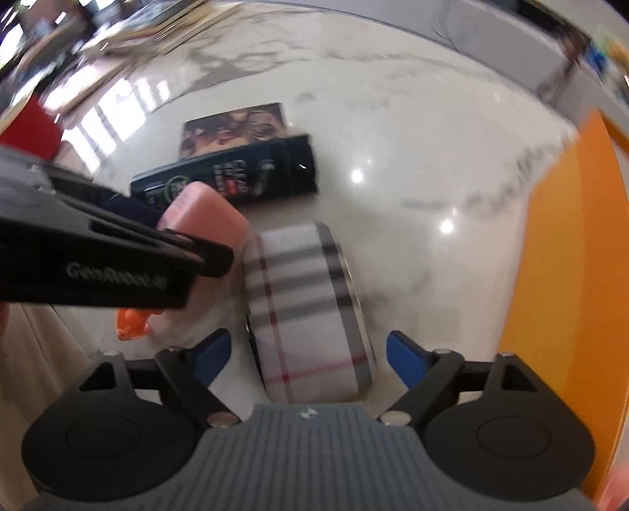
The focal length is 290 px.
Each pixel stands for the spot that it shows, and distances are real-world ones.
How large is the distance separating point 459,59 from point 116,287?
47.4 centimetres

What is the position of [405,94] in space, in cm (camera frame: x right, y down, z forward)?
(10.1, -17.8, 26.3)

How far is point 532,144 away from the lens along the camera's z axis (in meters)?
0.24

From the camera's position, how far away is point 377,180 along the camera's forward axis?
21.5 cm

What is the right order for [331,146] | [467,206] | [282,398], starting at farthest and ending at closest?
[331,146]
[467,206]
[282,398]

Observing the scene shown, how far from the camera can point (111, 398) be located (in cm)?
5.4

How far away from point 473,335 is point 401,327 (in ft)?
0.17

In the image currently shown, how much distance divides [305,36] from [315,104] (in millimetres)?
180

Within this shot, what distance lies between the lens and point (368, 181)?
0.22 meters

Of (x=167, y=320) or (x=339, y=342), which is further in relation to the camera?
(x=167, y=320)

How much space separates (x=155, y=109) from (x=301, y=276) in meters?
0.27

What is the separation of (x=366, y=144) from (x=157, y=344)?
0.724 ft

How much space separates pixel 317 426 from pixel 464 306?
0.525 feet

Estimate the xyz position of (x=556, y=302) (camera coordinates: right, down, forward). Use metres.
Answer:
(0.131, 0.021, 0.115)

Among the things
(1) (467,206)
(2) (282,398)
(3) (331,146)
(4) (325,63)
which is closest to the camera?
(2) (282,398)

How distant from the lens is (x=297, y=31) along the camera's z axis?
13.11 inches

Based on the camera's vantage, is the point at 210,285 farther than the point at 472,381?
Yes

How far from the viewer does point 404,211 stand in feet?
0.67

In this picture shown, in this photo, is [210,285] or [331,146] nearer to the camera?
[210,285]

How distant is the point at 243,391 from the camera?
0.16 meters

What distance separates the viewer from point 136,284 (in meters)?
0.07

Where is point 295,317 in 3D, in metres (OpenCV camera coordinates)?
(-0.007, 0.029, 0.155)

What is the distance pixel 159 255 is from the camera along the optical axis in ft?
0.25
